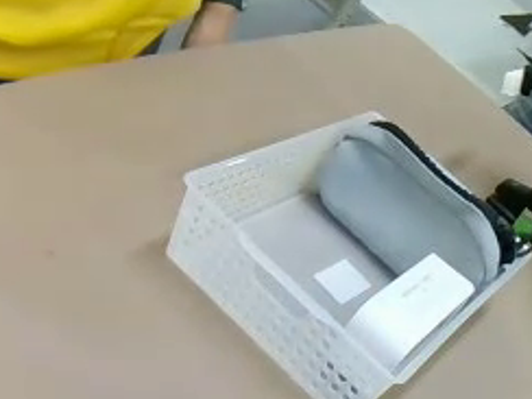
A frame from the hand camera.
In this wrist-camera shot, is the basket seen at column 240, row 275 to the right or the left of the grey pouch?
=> left
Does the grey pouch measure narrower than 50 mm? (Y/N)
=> N
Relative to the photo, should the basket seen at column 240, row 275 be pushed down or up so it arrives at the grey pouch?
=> up
